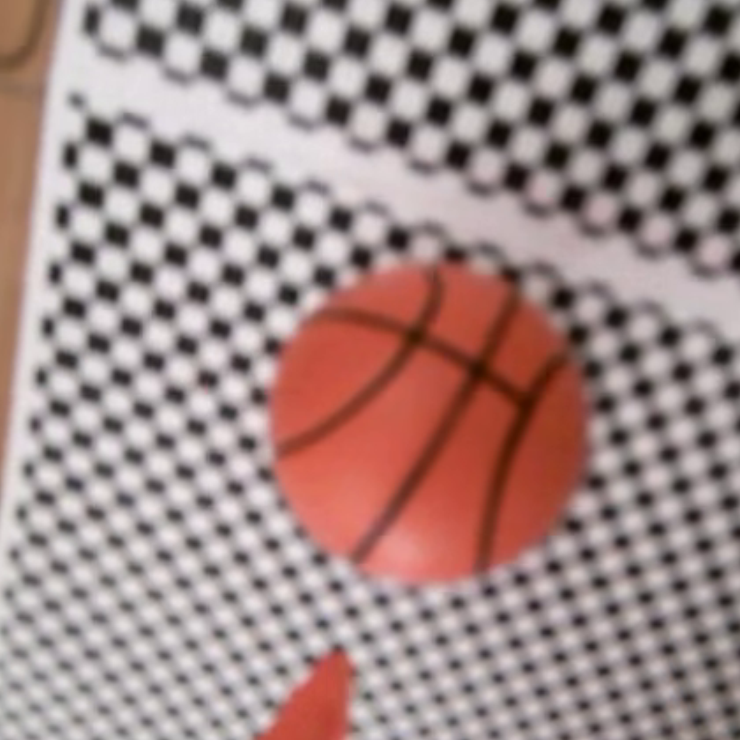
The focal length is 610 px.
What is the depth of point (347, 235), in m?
0.138
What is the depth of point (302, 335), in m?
0.105
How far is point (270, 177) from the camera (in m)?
0.134
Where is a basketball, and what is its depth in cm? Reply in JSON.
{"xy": [427, 409], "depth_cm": 8.9}
